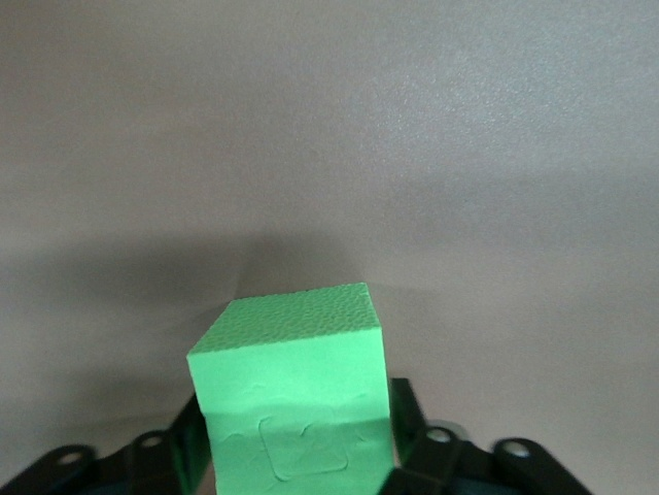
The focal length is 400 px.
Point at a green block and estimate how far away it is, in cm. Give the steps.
Pixel: (289, 371)
Endpoints: (202, 409), (386, 386)
Size in pixels = sqrt((386 - 202)**2 + (409 - 386)**2) = 185 px
Physical size ~ 5.7 cm
Depth = focal length * physical size / size in pixels = 400 * 5.7 / 185 = 12.3 cm
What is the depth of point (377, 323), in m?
0.12
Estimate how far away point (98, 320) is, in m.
0.18
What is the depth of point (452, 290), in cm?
17.5
